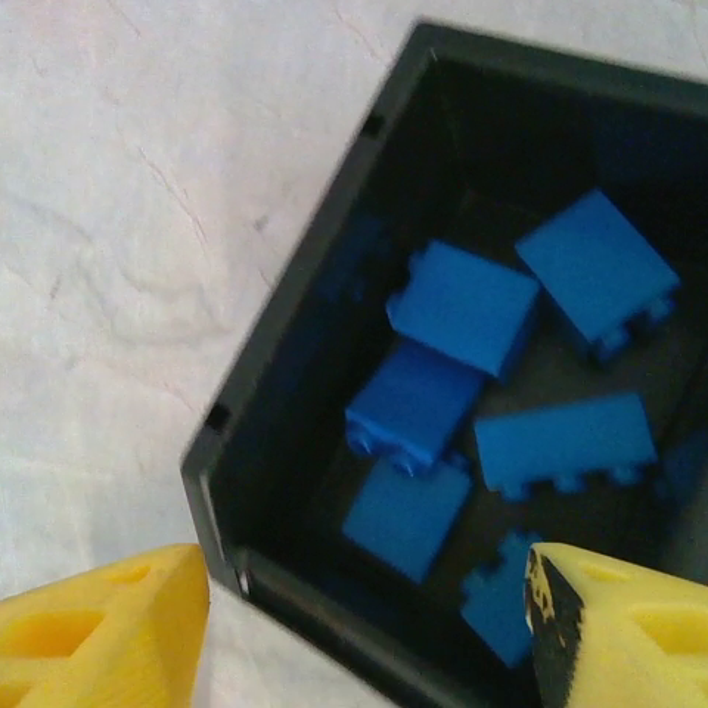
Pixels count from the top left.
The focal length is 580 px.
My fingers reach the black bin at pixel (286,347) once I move 0.021 meters to the left, 0.005 meters up and 0.074 meters forward.
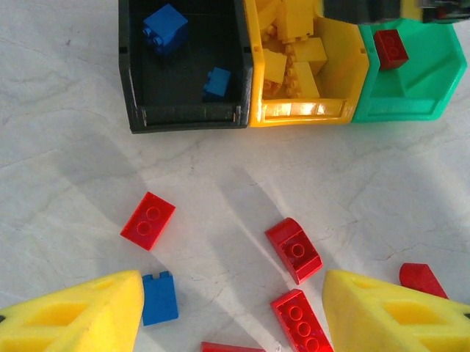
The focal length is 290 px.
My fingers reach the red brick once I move 0.211 meters to the right, 0.059 meters up and 0.344 meters forward.
